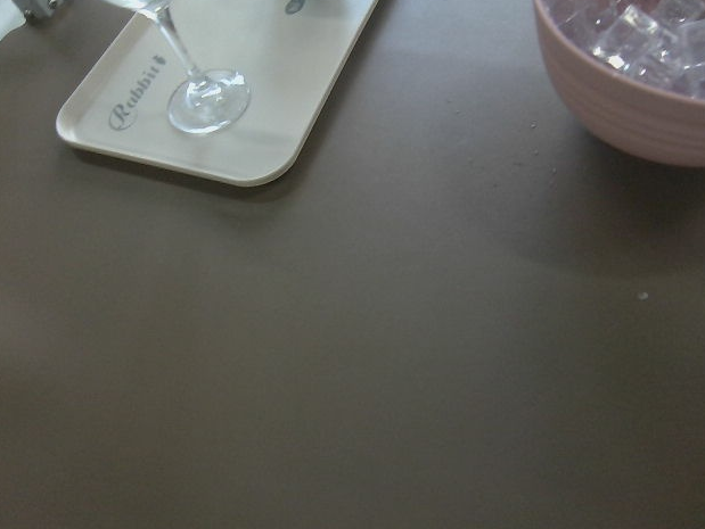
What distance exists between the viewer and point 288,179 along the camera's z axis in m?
0.390

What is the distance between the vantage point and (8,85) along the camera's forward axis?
51.0cm

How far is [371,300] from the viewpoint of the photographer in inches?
12.74

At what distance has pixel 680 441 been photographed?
0.255 m

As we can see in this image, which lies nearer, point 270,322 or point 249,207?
point 270,322

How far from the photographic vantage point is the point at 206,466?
283 mm

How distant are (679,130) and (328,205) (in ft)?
0.694

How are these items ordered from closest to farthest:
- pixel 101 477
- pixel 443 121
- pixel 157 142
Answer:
pixel 101 477, pixel 443 121, pixel 157 142

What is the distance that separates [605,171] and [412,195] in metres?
0.127

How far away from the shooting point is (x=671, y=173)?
0.339 metres

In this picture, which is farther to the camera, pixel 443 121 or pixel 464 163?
pixel 443 121

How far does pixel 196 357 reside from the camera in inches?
12.60

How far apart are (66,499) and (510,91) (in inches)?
15.62

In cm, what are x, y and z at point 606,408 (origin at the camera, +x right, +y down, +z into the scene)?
(13.0, 7.4, 26.9)

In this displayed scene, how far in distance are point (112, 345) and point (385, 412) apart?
178 mm

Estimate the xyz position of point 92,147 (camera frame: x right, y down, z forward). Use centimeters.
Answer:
(-20.9, -9.5, 42.9)

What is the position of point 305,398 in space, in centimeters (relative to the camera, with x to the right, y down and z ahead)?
(-2.6, 7.5, 29.5)

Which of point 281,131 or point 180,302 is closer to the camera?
point 180,302

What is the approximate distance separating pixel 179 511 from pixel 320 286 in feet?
0.483

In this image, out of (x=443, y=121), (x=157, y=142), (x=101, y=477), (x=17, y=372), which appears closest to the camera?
(x=101, y=477)

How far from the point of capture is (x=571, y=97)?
0.299 meters

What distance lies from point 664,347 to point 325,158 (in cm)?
25.2

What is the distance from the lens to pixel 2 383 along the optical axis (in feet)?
1.084
